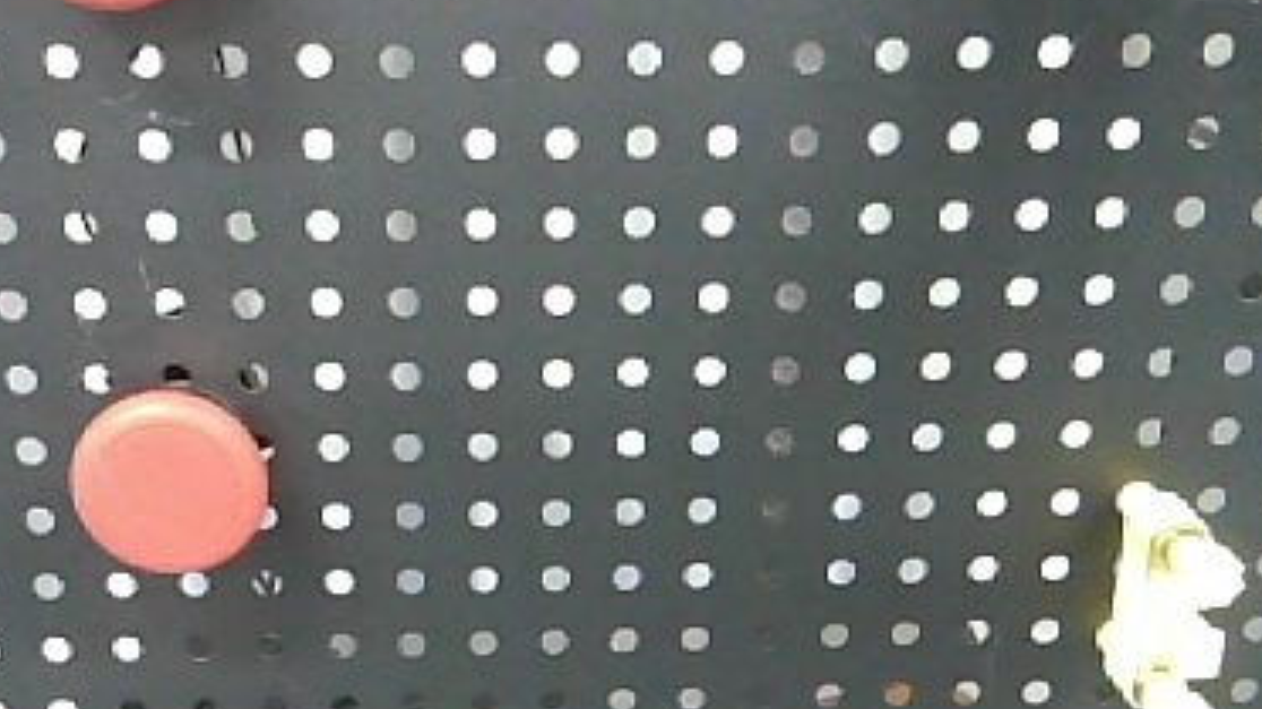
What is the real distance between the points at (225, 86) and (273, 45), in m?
0.01
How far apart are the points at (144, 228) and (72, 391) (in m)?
0.04
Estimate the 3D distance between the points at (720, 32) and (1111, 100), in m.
0.08
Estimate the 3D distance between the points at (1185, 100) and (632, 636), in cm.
15.6
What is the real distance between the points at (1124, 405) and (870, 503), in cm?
5.8
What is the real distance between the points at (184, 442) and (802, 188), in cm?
13.2
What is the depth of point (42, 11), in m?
0.32
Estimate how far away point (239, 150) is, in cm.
32.5
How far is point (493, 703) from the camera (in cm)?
38.1
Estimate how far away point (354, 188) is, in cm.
32.9
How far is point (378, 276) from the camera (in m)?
0.34
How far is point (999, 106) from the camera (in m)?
0.33
